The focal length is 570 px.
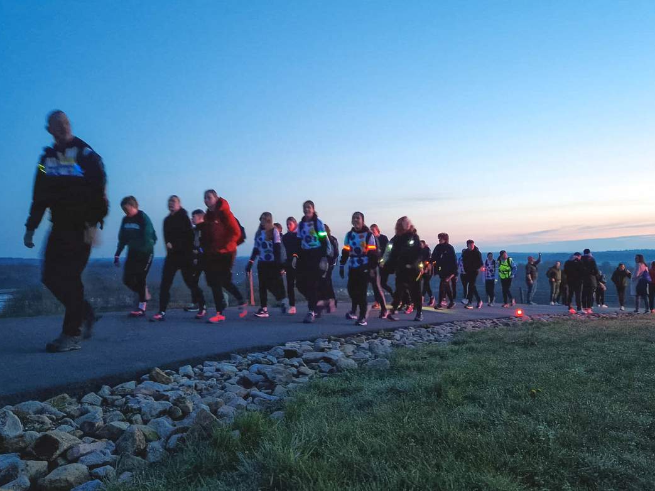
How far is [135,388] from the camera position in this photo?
16.2 ft

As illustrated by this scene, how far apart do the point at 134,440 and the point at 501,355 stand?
4.80m

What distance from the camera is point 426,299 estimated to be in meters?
20.7

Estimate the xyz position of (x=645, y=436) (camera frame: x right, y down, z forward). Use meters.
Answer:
(2.01, 1.20, 3.61)

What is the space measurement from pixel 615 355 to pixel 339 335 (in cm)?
376

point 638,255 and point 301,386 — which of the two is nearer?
point 301,386

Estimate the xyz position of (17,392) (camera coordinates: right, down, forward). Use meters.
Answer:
(-2.50, 1.18, 4.57)

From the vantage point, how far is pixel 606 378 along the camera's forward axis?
5.47 meters

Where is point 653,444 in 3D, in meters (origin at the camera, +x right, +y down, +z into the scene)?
(1.95, 1.20, 3.43)

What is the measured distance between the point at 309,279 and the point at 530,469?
7006 mm

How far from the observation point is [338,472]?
288 centimetres

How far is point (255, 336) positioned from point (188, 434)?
4.60m

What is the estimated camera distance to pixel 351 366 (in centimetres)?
617

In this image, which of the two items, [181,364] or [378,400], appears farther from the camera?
[181,364]

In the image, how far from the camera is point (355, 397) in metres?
4.64

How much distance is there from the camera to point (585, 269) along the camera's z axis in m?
16.3

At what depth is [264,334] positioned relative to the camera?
8436 millimetres

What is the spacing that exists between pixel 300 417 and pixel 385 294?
74.5 feet

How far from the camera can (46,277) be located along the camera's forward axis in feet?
19.5

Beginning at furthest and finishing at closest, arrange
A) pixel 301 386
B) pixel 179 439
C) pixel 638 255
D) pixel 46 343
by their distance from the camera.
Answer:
1. pixel 638 255
2. pixel 46 343
3. pixel 301 386
4. pixel 179 439

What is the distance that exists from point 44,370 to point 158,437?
84.8 inches

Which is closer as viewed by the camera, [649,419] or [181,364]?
[649,419]

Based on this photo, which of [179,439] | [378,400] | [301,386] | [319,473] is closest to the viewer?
[319,473]
